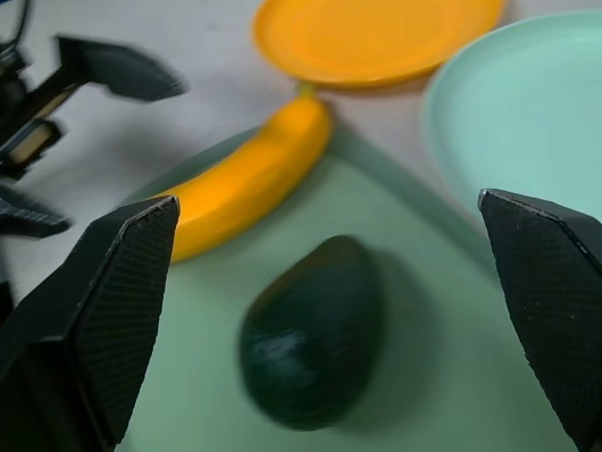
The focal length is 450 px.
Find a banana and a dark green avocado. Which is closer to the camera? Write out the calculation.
Banana: pixel (237, 191), depth ≈ 23.8 cm
Dark green avocado: pixel (310, 339), depth ≈ 15.8 cm
Depths: 15.8 < 23.8
Closer: dark green avocado
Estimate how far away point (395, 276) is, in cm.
21.7
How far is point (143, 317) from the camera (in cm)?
7.9
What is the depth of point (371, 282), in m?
0.178
